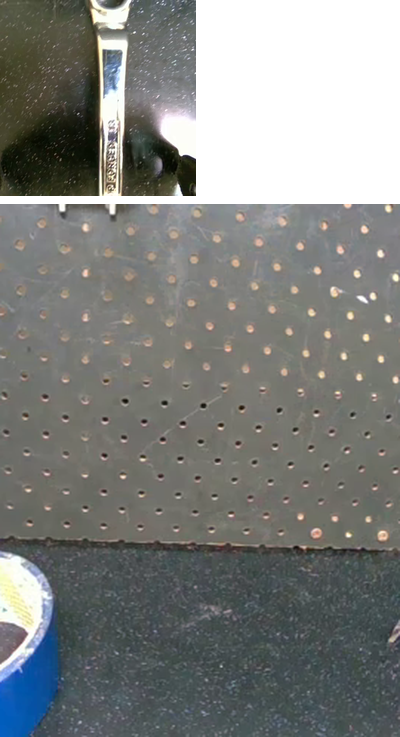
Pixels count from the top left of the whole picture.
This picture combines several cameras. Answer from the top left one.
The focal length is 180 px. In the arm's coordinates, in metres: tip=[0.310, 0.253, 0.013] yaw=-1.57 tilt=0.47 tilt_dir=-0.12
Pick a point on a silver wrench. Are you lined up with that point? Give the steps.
Silver wrench: pixel (111, 112)
Spot straight below the gripper: (85, 166)
Offset right in the picture ≈ 0.014 m
Offset up in the picture ≈ 0.030 m
Picture right, in the arm's axes = (cos(yaw), sin(yaw)) = (cos(-1.57), sin(-1.57)) = (0.001, -1.000)
Picture up, in the arm's axes = (-sin(yaw), cos(yaw)) = (1.000, 0.001)
Move = offset right * picture right + offset up * picture up = 0.014 * (0.001, -1.000) + 0.030 * (1.000, 0.001) = (0.030, -0.014) m
Target = tip + move = (0.310, 0.253) + (0.030, -0.014) = (0.340, 0.239) m
Distance to move = sqrt(0.030^2 + (-0.014)^2) = 0.033 m
Lined up (within 0.02 m)? 0.033 >= 0.02, so no
